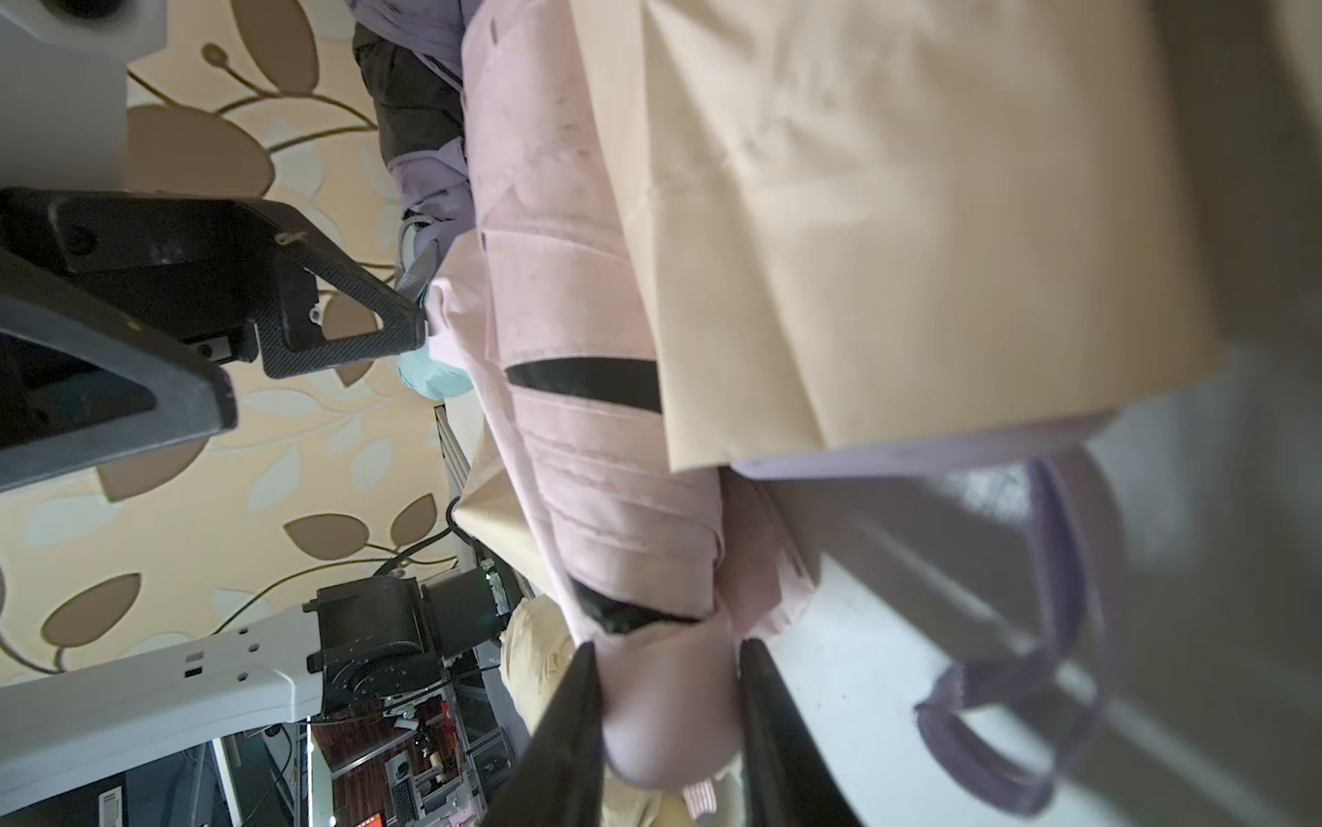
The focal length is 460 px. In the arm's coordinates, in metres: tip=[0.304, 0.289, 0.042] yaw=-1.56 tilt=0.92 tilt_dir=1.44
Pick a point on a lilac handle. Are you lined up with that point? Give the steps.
Lilac handle: at (1076, 538)
Where the gripper would land if lowered vertically: (763, 608)
Gap right in the picture: about 0.047 m
Gap up in the picture: about 0.038 m
Picture right, in the arm's axes = (cos(yaw), sin(yaw)) = (cos(-1.56), sin(-1.56)) = (0.011, -1.000)
Picture up, in the arm's axes = (-sin(yaw), cos(yaw)) = (1.000, 0.011)
Move = gap right * picture right + gap up * picture up = 0.047 * (0.011, -1.000) + 0.038 * (1.000, 0.011) = (0.039, -0.047) m
New position = tip + move = (0.304, 0.289) + (0.039, -0.047) = (0.343, 0.242) m
Length of the move = sqrt(0.039^2 + (-0.047)^2) = 0.061 m
Lined up (within 0.02 m)? 0.061 >= 0.02, so no
